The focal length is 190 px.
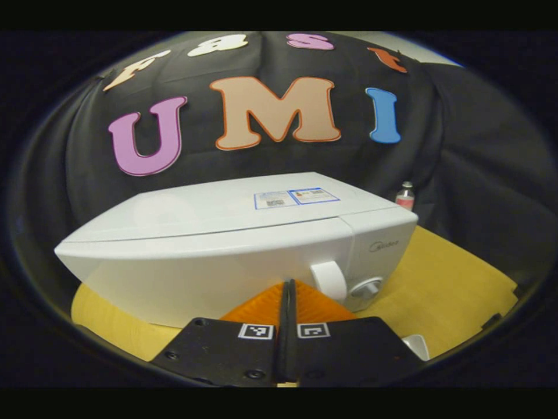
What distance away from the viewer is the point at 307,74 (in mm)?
402

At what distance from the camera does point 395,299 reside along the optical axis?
9.80 inches

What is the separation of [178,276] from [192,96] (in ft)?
1.672

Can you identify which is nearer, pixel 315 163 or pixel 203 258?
pixel 203 258

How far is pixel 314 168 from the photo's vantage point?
1.748ft

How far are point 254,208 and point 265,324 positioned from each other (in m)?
0.122

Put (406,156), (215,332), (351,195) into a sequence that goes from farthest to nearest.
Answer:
(406,156)
(351,195)
(215,332)

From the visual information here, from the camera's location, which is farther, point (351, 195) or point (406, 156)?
point (406, 156)

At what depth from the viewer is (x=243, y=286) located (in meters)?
0.128

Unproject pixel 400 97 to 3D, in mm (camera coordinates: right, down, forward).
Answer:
(421, -454, 431)

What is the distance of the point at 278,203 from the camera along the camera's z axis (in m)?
0.185

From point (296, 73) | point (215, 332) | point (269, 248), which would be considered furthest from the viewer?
point (296, 73)

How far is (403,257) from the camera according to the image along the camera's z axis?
0.358m

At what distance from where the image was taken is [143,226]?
148 millimetres

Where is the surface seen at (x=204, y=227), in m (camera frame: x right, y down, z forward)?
(-0.060, 0.016, 0.140)

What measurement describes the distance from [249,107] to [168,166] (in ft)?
0.959

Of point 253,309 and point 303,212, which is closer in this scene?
point 253,309

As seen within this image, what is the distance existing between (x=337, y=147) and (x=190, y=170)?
0.436 m

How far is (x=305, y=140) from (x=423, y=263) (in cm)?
48.1

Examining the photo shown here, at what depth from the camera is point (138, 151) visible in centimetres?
40.7

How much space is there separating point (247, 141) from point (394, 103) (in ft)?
1.731

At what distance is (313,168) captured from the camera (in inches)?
20.95

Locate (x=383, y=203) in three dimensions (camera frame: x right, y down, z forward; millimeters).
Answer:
(107, -8, 168)
